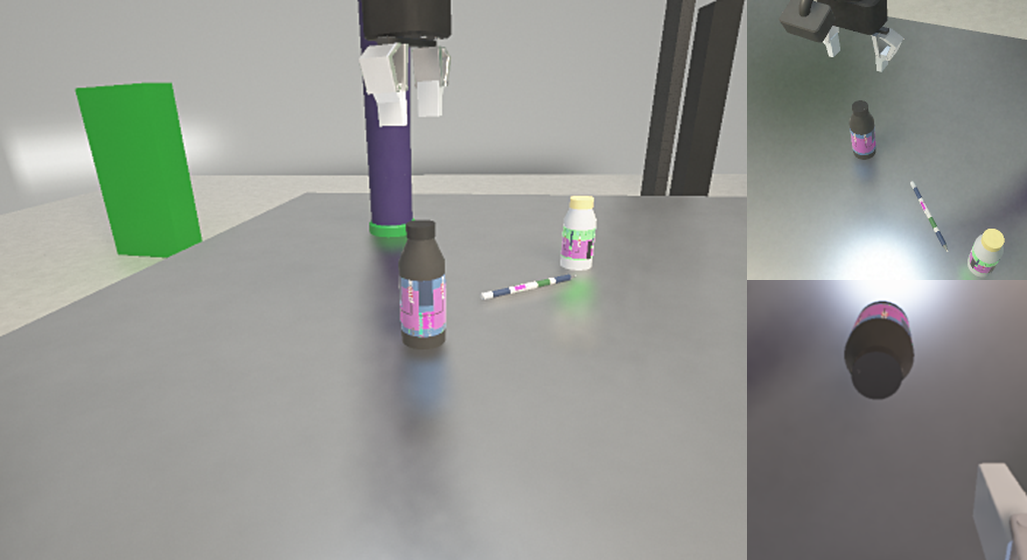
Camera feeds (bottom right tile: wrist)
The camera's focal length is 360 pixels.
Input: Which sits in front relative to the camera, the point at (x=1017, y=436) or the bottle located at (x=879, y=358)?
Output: the bottle located at (x=879, y=358)
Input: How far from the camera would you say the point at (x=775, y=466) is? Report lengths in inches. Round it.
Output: 16 inches
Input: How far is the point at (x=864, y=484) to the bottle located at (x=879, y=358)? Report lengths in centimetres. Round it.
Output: 23 centimetres
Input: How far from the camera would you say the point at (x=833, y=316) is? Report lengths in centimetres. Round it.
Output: 32 centimetres
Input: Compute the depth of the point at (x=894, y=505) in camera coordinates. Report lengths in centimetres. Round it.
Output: 42 centimetres
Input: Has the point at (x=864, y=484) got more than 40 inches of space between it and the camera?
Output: no
